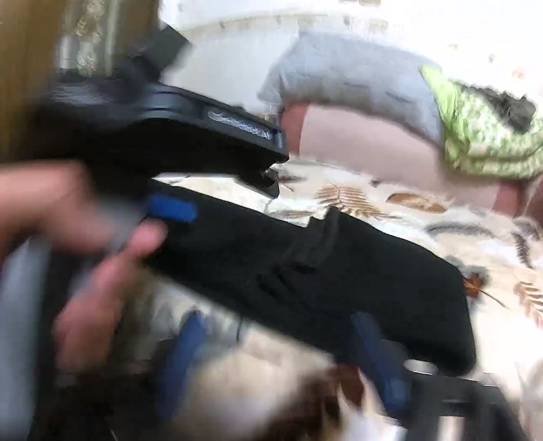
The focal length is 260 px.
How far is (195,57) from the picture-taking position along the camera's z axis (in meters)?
1.118

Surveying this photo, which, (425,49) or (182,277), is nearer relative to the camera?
(182,277)

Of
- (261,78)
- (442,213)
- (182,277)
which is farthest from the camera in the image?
(261,78)

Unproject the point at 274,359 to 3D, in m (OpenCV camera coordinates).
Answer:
(0.002, 0.093, 0.156)

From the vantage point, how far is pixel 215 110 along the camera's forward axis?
10.6 centimetres

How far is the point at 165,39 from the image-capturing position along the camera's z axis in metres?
0.112

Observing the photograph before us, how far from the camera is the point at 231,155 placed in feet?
0.400

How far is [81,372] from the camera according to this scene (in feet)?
0.218

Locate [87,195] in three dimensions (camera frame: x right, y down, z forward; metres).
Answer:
(-0.076, -0.012, 0.088)

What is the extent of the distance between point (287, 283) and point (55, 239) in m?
0.163

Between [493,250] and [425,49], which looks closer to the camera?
[493,250]

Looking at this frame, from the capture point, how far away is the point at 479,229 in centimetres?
40.1

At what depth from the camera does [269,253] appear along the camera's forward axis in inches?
9.35

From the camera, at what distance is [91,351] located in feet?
0.242

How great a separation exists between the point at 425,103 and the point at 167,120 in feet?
2.389

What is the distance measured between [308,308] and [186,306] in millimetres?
95

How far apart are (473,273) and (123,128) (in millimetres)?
387

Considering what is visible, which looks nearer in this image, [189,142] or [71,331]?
[71,331]

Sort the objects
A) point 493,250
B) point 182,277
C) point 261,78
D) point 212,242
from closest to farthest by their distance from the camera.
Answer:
point 182,277 < point 212,242 < point 493,250 < point 261,78

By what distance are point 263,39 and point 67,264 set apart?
1.203 metres

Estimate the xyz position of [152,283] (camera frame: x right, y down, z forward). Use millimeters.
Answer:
(-105, 53, 207)

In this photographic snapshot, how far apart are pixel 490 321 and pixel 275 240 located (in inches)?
9.94

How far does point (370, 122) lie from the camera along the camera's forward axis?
678 millimetres
